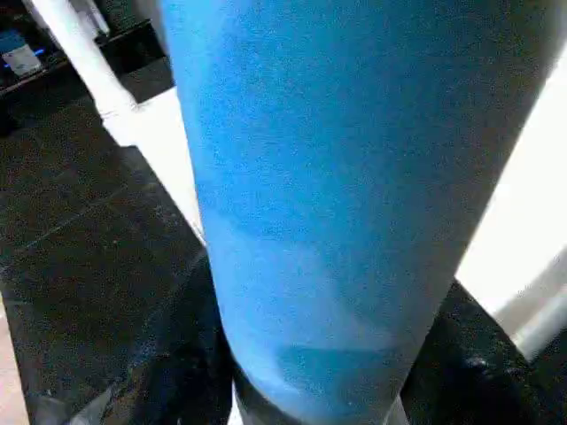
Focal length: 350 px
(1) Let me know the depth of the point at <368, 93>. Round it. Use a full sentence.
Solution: The camera sees the point at <368, 93> at a depth of 4 cm.
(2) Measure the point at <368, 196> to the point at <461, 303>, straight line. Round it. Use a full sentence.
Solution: The distance separating the point at <368, 196> and the point at <461, 303> is roughly 5 cm.
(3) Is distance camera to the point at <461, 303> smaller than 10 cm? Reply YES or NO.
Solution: YES
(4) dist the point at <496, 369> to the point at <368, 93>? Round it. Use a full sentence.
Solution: A string stretched from the point at <496, 369> to the point at <368, 93> would measure 6 cm.
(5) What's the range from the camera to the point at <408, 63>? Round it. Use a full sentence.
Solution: The depth at the point at <408, 63> is 3 cm.
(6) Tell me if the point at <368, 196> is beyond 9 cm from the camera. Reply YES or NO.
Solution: NO
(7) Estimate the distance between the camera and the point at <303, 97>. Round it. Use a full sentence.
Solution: The range from the camera to the point at <303, 97> is 4 cm.
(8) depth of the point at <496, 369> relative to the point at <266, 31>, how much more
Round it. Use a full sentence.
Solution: Measured from the camera, the point at <496, 369> sits behind the point at <266, 31> by 3 cm.
